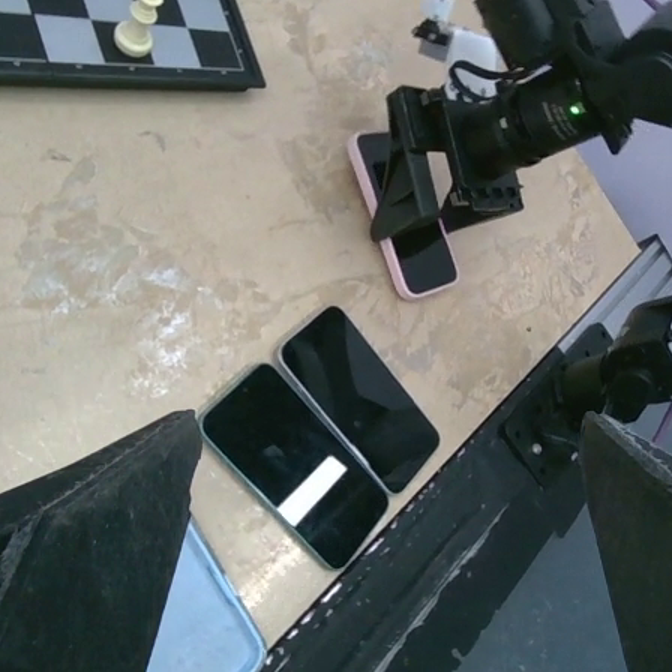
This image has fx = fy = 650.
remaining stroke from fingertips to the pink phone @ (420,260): 33.6 centimeters
